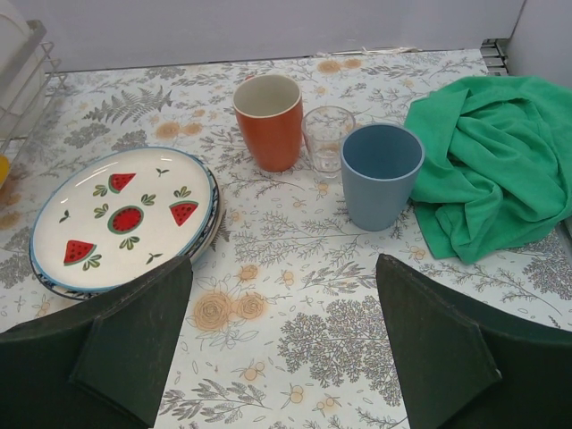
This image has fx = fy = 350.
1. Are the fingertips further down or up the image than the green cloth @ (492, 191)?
down
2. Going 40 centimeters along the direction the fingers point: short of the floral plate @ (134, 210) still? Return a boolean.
false
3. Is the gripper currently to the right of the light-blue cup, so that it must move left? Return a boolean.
false
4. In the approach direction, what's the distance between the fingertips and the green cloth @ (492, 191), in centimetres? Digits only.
15.5
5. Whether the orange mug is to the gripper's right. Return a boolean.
false
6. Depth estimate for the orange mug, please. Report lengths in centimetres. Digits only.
44.1
